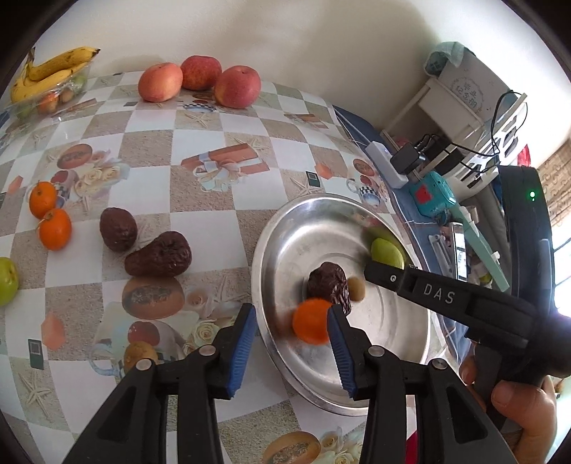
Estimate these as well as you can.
Query: Determine whether the spot at pixel column 237, row 166 is positioned at a distance of less than 58 centimetres from the camera. (Y/N)
Result: Y
Query: Give me the depth of the spot at pixel column 345, row 301.
Result: 19.5 centimetres
Query: From this vantage point, how far off is the tabletop seen at column 214, row 221?
Result: 19.9 centimetres
Query: Of the spot at pixel column 311, row 83 and the steel bowl seen at column 393, row 339, is the latter farther from the camera? (Y/N)
Result: N
Query: Camera-to-spot at pixel column 295, row 137 range?
Result: 30.9 centimetres
Query: what is distance of the spot at pixel column 369, row 70 to the camera
Result: 40.7 centimetres
Query: Can you measure the steel bowl seen at column 393, row 339 to the tabletop seen at column 214, row 221?
Result: 24.3 centimetres
